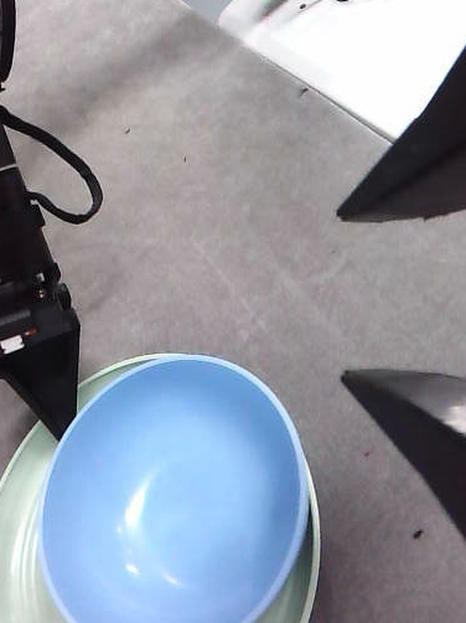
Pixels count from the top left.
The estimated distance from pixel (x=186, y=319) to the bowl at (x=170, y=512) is 125 mm.
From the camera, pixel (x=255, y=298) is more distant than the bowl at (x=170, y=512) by 57 mm.
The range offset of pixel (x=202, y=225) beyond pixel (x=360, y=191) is 305 mm.
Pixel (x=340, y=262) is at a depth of 355 mm.
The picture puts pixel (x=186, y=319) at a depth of 380 mm.
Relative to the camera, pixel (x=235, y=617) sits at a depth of 268 mm.
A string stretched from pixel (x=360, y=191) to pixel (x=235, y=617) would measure 231 mm.
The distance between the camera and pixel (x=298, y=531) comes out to 253 mm.
